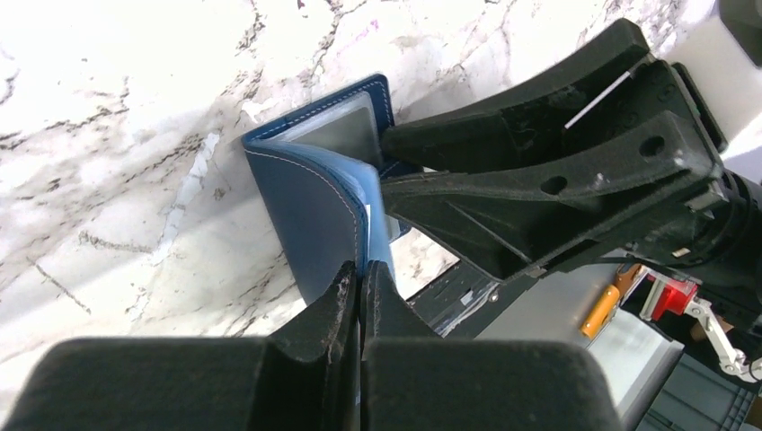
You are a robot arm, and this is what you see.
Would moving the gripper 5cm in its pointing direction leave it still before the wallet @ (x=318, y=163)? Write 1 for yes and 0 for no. 0
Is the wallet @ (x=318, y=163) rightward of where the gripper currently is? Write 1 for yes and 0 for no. 0
